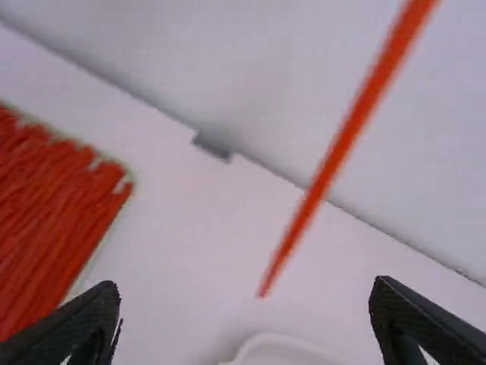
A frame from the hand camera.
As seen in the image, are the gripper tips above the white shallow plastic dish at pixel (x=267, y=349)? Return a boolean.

true

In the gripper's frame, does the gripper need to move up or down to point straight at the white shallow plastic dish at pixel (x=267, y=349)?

down

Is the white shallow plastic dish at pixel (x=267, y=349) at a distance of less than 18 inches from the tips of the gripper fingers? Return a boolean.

true

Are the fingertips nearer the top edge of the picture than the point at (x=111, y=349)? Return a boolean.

true

